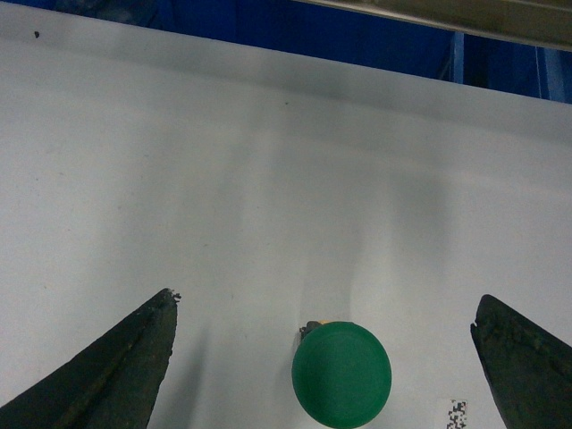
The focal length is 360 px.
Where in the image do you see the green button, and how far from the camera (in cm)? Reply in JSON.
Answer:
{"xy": [341, 374], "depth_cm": 13.4}

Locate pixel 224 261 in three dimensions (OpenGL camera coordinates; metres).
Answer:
(-0.042, -0.023, -0.225)

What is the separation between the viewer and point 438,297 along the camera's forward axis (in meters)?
0.22

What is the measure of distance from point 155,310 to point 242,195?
0.16m

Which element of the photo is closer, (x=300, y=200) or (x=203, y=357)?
(x=203, y=357)

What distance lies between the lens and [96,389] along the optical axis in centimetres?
6.6

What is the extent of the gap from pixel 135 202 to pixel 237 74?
122 millimetres

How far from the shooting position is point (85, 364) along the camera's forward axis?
0.07 metres

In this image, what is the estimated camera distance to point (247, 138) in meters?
0.26

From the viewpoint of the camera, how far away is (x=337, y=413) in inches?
5.12

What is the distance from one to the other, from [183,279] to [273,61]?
0.582 feet

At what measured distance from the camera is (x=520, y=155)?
262mm

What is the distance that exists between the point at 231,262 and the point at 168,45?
18.1cm

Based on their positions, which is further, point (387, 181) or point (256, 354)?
point (387, 181)

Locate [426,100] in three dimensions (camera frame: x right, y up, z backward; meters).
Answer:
(0.103, 0.094, -0.274)

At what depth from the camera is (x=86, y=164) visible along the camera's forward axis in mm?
244

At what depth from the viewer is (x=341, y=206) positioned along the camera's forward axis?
0.24m
